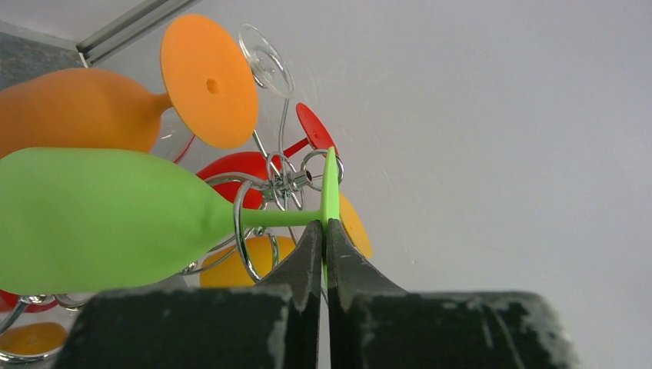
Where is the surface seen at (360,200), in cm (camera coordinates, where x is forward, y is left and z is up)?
(52.7, -4.7, -2.3)

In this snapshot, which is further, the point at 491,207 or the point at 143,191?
the point at 491,207

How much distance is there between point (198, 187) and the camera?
0.167 metres

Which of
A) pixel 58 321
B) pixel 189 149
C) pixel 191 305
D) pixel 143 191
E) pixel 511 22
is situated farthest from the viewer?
pixel 189 149

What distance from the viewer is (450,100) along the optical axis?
48.1 centimetres

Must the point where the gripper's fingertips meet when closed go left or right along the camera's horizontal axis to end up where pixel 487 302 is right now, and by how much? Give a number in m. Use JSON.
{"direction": "right", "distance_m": 0.018}

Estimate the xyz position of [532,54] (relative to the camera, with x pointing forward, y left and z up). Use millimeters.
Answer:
(451, -276, 180)

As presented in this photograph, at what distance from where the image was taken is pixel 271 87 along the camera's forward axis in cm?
28.8

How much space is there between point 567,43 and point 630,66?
81 mm

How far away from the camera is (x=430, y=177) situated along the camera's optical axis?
50.1cm

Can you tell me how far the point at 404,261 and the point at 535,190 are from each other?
21.6cm

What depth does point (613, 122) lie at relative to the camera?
0.442 meters

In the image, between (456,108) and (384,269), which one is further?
(384,269)

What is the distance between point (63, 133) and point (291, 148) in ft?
0.680

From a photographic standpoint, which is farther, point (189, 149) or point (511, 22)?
point (189, 149)

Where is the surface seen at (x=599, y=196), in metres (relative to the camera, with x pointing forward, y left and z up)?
(0.456, -0.372, -0.015)

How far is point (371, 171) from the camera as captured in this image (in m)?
0.518

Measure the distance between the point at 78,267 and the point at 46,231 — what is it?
0.070 ft

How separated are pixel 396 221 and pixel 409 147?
0.116m

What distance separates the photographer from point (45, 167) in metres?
0.153

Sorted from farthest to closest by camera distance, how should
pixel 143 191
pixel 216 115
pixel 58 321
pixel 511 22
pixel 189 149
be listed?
pixel 189 149 → pixel 511 22 → pixel 58 321 → pixel 216 115 → pixel 143 191

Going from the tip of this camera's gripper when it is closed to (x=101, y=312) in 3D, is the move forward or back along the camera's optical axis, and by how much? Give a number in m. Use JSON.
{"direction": "back", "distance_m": 0.117}

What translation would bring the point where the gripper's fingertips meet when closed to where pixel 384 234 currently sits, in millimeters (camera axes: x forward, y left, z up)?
(377, -87, -58)

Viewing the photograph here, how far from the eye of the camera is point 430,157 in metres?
0.497

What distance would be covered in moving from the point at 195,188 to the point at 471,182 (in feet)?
1.394

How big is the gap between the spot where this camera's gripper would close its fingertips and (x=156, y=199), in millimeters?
83

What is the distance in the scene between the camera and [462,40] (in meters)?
0.467
